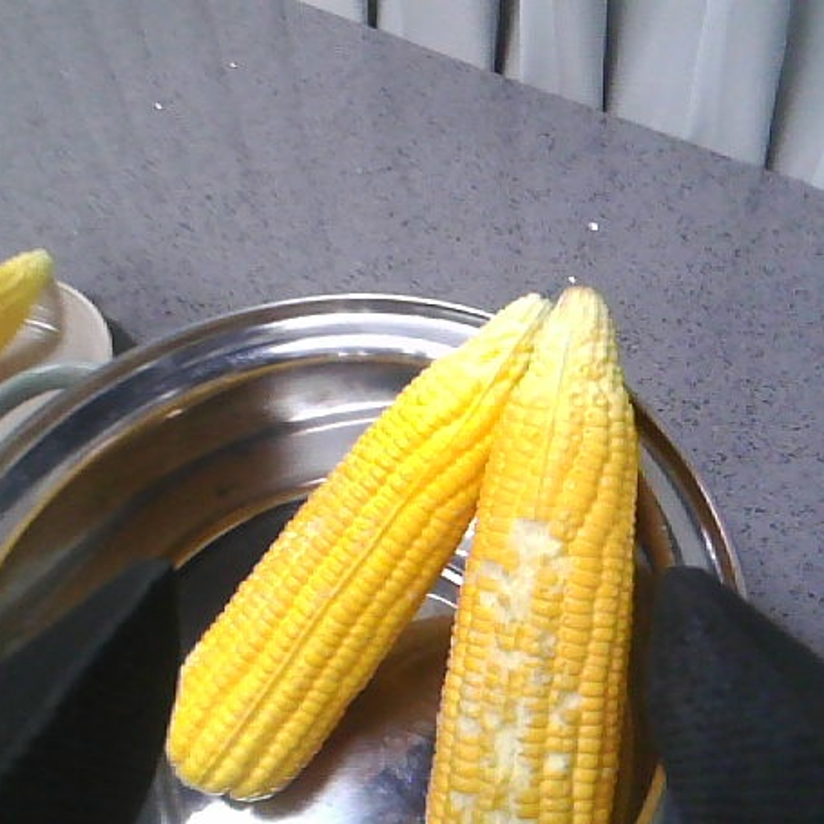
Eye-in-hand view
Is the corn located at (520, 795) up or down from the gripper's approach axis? down
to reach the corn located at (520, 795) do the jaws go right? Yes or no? yes
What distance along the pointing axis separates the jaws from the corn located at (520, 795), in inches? 3.2 inches
